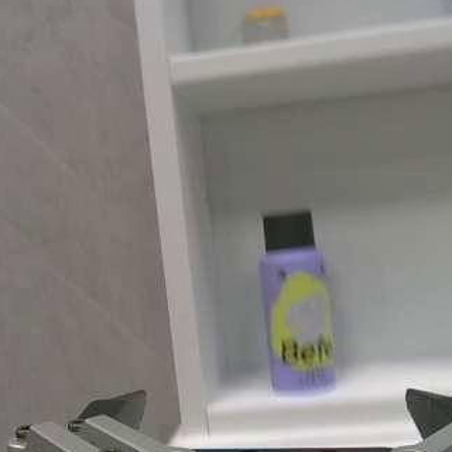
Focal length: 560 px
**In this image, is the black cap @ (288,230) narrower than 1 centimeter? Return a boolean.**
False

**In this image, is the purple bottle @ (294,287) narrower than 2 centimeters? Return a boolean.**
False

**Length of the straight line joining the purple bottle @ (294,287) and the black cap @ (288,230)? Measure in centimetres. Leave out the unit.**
4.1

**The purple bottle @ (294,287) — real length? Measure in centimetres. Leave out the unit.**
12.4

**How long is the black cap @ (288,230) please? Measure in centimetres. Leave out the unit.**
3.5

